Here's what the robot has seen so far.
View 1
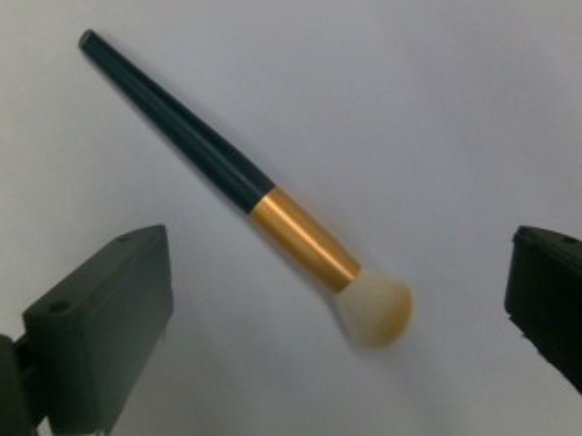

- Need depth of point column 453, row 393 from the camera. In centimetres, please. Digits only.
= 17.3
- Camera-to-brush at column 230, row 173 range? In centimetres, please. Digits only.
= 15.3
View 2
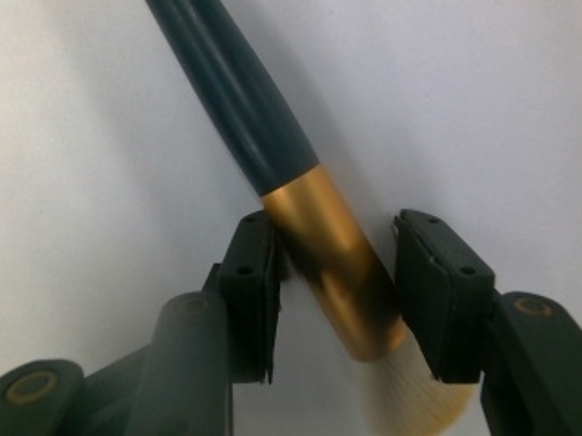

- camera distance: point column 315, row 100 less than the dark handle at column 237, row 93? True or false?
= false
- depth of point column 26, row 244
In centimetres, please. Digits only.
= 11.3
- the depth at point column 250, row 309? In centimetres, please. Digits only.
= 6.7
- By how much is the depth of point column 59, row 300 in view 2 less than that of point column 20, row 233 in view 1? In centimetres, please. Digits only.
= 3.9
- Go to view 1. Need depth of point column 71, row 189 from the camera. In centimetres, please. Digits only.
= 15.9
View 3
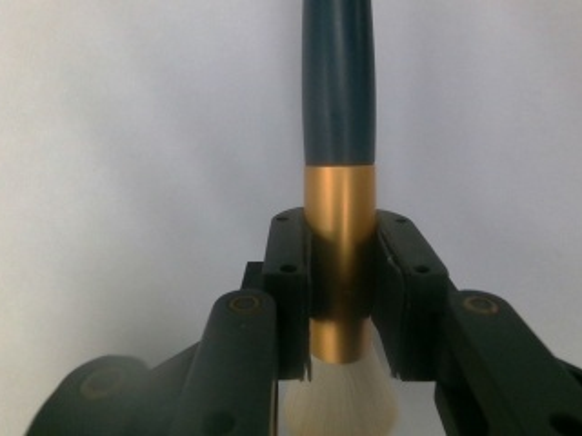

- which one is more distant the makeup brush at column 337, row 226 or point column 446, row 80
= point column 446, row 80
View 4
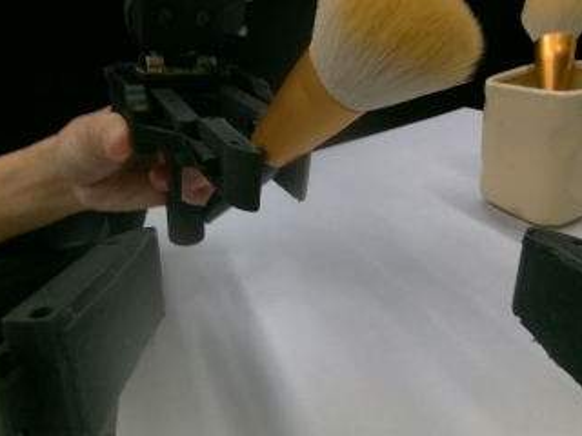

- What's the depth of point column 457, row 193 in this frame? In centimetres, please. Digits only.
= 37.9
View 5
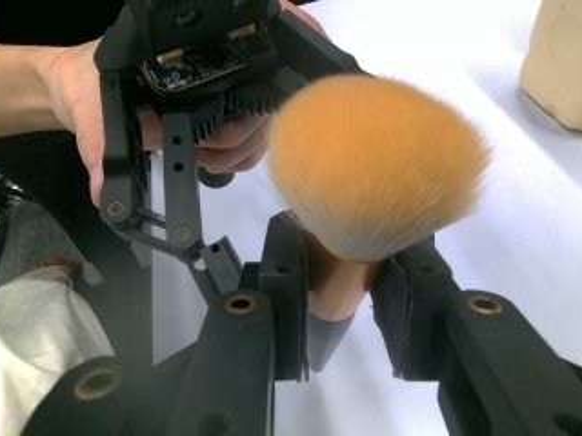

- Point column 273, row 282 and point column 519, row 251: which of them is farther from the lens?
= point column 519, row 251
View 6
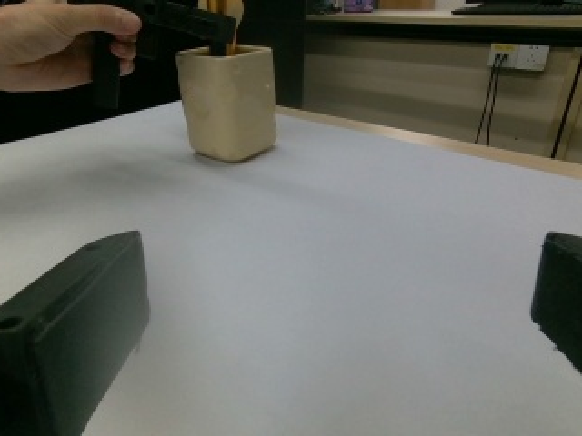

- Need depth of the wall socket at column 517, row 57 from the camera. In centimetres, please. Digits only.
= 122.6
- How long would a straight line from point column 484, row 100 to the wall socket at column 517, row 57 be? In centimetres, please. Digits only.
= 16.8
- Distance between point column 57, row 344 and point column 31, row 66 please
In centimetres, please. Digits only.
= 36.0
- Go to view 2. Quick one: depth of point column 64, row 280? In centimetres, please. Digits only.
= 11.5
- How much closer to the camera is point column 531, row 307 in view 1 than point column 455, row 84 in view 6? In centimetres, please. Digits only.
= 129.7
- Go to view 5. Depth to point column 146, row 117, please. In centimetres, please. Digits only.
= 15.3
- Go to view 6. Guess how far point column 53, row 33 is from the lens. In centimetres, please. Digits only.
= 31.2
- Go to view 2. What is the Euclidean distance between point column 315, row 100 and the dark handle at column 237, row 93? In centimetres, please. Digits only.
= 2.9
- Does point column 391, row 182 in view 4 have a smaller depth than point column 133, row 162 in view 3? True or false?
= false
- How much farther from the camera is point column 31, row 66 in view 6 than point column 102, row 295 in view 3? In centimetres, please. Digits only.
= 19.2
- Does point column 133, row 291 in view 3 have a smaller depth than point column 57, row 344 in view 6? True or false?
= false
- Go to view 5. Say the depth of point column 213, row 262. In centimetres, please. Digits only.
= 12.7
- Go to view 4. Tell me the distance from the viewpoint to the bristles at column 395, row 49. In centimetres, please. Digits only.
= 7.4
